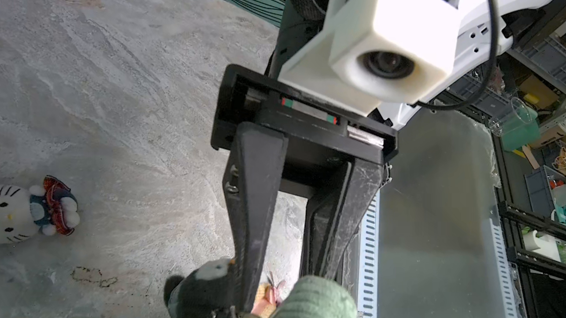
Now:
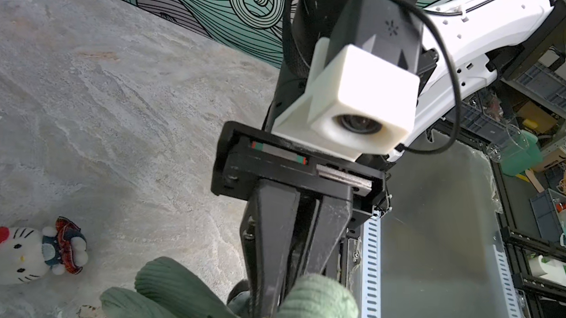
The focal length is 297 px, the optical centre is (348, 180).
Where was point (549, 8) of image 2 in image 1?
out of view
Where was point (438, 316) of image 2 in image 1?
[432, 286]
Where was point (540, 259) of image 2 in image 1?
[534, 234]
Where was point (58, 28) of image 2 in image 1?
out of view
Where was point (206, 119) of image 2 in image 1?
[201, 78]
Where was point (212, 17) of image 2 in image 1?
out of view
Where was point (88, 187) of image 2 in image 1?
[77, 145]
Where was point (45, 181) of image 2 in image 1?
[30, 138]
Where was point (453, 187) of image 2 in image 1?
[453, 160]
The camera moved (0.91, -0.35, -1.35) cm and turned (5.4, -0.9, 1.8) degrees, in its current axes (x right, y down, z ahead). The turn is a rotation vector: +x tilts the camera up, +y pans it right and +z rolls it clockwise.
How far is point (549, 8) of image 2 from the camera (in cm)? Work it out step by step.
Match in image 1: out of view, so can't triangulate
Depth by eye ≈ 33.0 cm
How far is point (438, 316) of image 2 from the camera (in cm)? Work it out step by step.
Match in image 1: (432, 286)
Lens distortion: small, but non-square pixels can throw off triangulation
Depth by eye ≈ 57.0 cm
